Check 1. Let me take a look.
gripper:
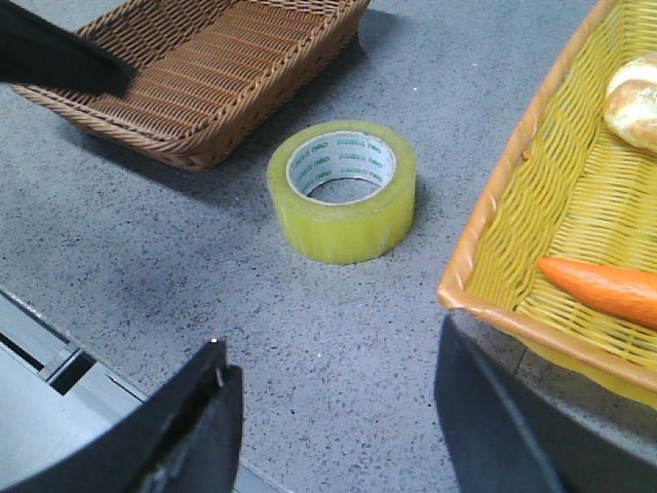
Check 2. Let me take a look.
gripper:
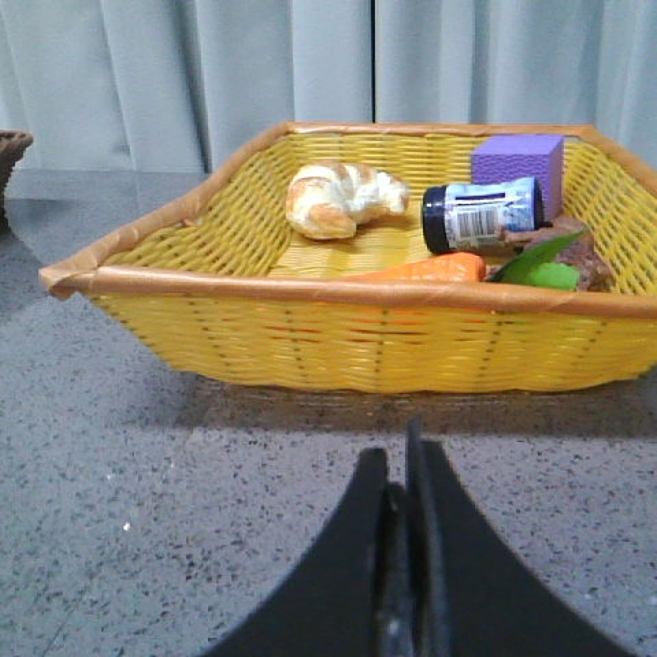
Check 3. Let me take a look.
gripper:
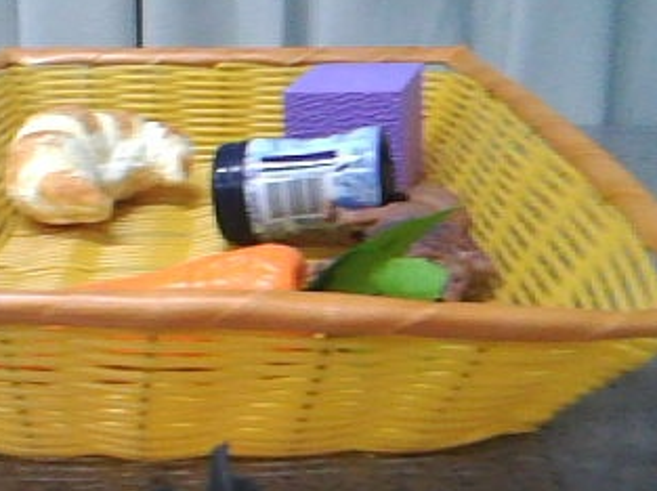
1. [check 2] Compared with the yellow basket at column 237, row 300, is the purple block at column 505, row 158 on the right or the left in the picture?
right
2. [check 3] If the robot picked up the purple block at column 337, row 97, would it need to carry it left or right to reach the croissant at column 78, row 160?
left
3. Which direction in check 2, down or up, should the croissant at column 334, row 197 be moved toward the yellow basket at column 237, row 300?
down
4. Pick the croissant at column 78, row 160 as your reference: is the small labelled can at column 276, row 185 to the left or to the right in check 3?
right
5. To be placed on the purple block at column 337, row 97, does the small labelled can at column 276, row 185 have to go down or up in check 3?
up
